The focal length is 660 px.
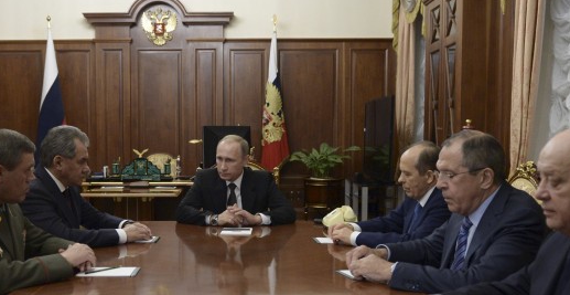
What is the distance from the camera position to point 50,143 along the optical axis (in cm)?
356

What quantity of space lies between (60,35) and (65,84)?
25.3 inches

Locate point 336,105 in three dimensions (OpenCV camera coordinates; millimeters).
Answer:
(691, -558, 8829)

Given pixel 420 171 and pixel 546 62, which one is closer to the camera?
pixel 420 171

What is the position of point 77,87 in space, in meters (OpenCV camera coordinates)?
(-2.74, -0.79, 8.86)

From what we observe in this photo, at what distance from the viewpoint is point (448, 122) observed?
5.25 meters

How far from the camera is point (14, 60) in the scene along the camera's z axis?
29.1ft

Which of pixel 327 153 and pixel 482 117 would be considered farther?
pixel 327 153

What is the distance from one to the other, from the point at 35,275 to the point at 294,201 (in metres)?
6.33

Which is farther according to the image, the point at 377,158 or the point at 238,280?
the point at 377,158

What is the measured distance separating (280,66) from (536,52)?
5.10 m

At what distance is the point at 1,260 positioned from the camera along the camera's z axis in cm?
254

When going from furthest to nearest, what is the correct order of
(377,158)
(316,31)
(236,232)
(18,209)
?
(316,31) → (377,158) → (236,232) → (18,209)

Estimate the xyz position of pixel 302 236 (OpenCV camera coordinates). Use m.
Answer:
(0.10, 0.51, 3.76)

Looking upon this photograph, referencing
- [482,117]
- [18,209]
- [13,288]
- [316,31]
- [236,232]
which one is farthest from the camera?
[316,31]

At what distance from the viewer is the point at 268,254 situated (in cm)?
319

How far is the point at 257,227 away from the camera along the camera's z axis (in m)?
4.17

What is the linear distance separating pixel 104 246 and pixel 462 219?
1.82 m

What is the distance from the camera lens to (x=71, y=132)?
360cm

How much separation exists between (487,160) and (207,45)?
654 cm

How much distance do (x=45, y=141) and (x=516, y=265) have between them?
8.12 feet

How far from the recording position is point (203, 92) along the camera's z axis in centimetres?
884

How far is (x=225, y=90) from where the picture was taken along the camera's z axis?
8.86 meters
